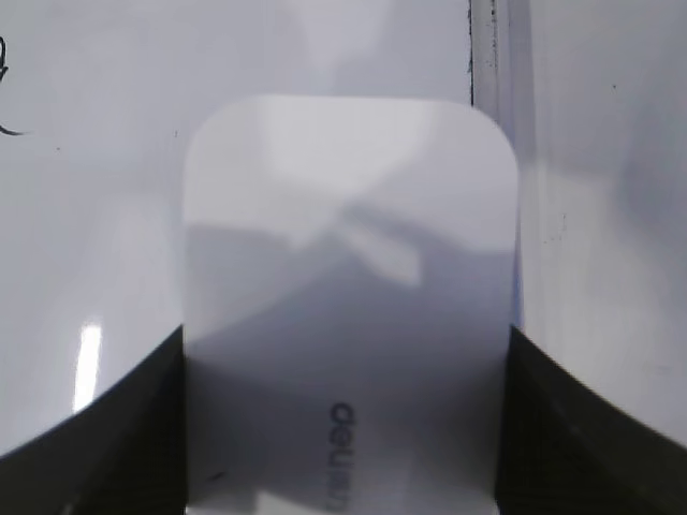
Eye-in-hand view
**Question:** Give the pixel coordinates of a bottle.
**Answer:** I can't tell, because I don't see any bottle.

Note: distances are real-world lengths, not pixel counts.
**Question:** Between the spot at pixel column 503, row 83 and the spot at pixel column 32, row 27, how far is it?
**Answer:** Roughly 25.5 cm.

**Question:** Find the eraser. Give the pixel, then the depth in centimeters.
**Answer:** column 349, row 289, 9.6 cm

